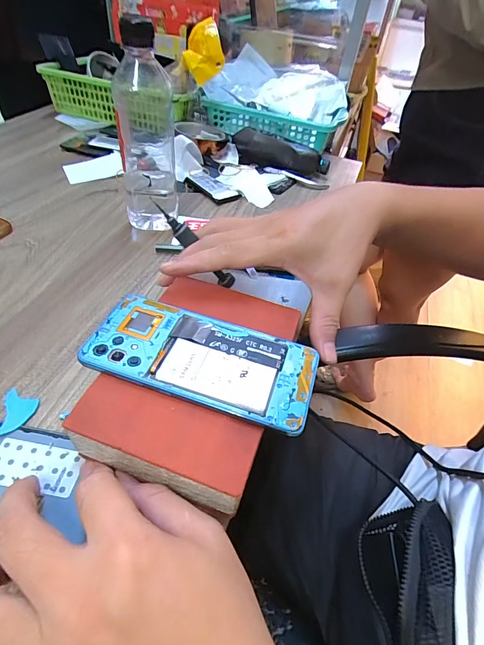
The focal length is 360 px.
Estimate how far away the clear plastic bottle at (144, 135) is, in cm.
39.3
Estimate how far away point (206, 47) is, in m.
0.50
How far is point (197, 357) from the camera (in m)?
0.25
